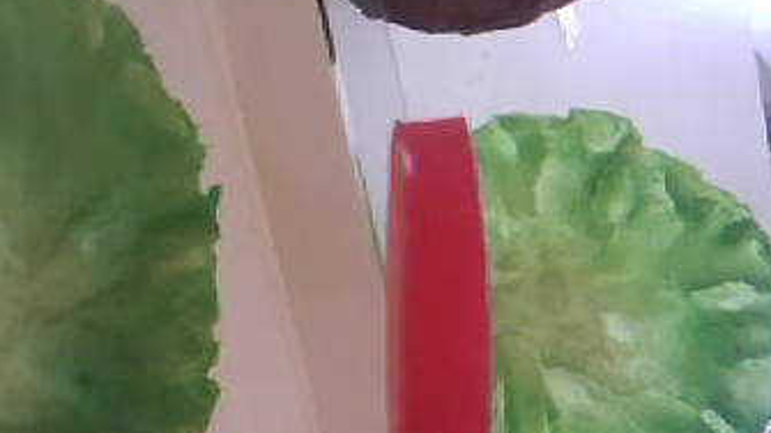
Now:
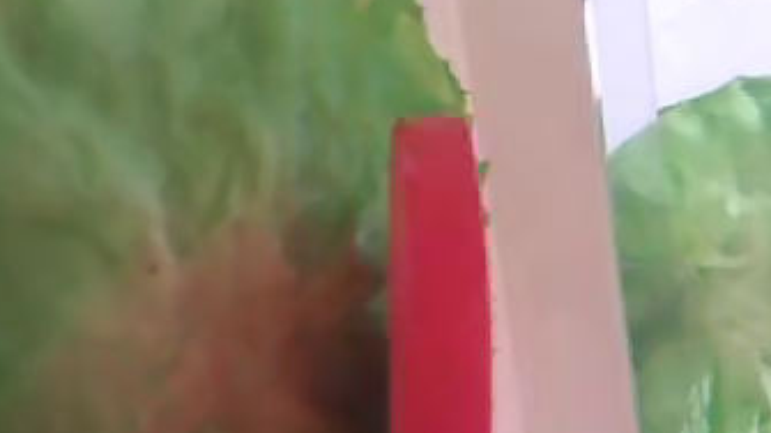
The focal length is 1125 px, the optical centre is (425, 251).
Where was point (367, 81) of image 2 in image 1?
[93, 104]
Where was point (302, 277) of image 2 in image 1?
[31, 261]
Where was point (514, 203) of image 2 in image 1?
[288, 226]
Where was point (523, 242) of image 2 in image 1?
[299, 260]
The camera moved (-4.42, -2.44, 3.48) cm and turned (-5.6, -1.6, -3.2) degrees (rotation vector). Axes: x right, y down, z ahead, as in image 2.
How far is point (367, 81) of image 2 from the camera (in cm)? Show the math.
In image 1: (93, 104)
Lens distortion: small
Without the rotation = (93, 104) rotated by (5.6, 1.6, 3.2) degrees = (133, -26)
Shift in x = 133 − 367 = -234 px
Pixels from centre = 133 − 425 = -292 px
Depth = (focal length × move right − pixels from centre × move ahead) / shift = (1125 × (-4.42) − (-292) × 3.48) / (-234) = (-4972.5 − (-1016.16)) / (-234) = -3956.34 / (-234) = 16.9 cm
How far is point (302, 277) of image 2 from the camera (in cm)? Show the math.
In image 1: (31, 261)
Lens distortion: small
Without the rotation = (31, 261) rotated by (5.6, 1.6, 3.2) degrees = (67, 130)
Shift in x = 67 − 302 = -235 px
Pixels from centre = 67 − 425 = -358 px
Depth = (focal length × move right − pixels from centre × move ahead) / shift = (1125 × (-4.42) − (-358) × 3.48) / (-235) = (-4972.5 − (-1245.84)) / (-235) = -3726.66 / (-235) = 15.9 cm
